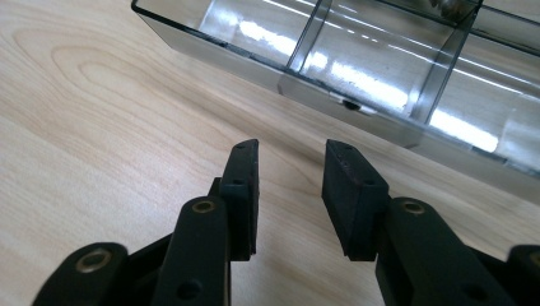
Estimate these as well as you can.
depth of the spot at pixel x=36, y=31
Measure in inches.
roughly 6.5 inches
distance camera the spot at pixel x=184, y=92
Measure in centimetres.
roughly 14.7 centimetres
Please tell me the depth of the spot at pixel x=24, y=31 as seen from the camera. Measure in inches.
roughly 6.5 inches
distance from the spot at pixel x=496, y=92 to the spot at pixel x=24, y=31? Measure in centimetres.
roughly 25.8 centimetres
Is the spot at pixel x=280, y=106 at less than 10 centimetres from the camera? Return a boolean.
false
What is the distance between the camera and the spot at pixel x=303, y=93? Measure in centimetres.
roughly 11.4 centimetres
